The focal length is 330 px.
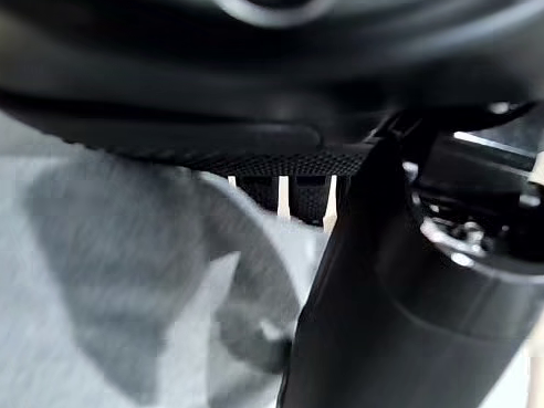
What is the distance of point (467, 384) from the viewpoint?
60 millimetres

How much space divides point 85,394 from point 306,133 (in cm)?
9.3

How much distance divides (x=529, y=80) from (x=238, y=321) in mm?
89

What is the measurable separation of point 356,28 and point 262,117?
2.1 cm

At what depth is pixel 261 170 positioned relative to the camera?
8.6cm

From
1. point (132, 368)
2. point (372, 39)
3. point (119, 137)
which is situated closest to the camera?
point (372, 39)

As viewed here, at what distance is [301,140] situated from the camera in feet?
0.221

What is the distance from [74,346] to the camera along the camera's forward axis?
0.317ft

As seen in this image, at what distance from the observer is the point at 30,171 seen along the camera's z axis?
9.7cm

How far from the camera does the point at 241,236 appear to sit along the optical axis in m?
0.098

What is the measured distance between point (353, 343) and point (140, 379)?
0.065 m

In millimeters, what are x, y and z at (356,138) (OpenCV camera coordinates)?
(17, -13, 67)

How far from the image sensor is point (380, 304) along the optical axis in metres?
0.061

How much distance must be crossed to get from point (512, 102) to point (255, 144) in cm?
4.7

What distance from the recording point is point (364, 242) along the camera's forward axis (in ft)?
0.207

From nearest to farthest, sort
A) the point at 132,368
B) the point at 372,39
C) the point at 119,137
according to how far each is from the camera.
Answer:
the point at 372,39 → the point at 119,137 → the point at 132,368

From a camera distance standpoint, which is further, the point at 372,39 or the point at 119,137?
the point at 119,137

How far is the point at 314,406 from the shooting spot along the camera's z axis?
8.0 cm

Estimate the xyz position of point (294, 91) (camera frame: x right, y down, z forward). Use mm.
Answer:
(4, -19, 55)

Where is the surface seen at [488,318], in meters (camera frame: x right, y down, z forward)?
(0.035, 0.019, 0.052)

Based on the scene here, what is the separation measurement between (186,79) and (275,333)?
0.075 m

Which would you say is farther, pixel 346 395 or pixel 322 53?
pixel 346 395

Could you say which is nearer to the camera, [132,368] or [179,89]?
[179,89]
